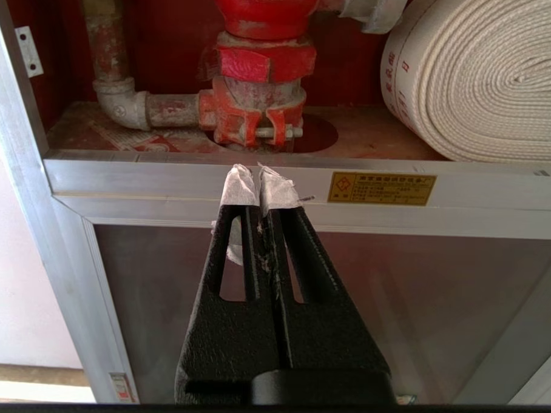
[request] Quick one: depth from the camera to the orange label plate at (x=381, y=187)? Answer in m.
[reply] Around 0.367 m
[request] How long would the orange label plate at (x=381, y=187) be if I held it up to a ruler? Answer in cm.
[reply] Around 9.4 cm
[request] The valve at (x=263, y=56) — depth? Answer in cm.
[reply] Around 34.4 cm
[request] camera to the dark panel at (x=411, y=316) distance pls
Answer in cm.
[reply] Around 48.1 cm
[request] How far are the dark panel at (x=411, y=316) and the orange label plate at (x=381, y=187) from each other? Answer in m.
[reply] Around 0.208 m
